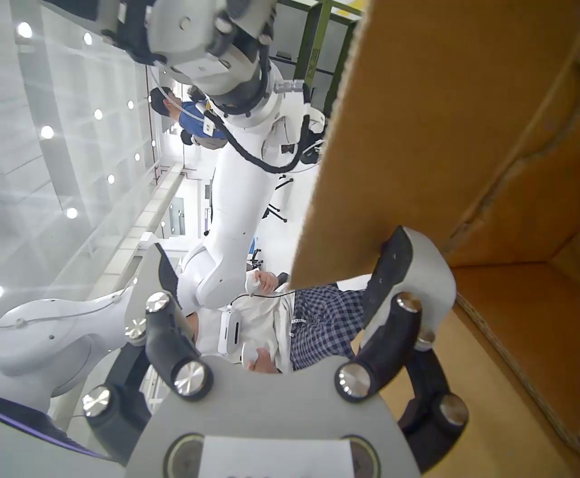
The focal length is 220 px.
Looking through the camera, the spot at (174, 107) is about 1480 millimeters away.
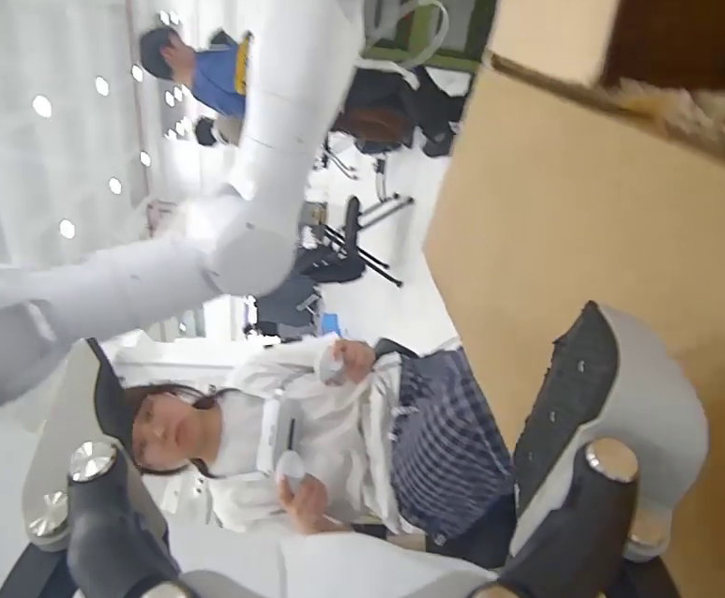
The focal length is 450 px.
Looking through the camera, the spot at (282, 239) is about 489 millimeters away.
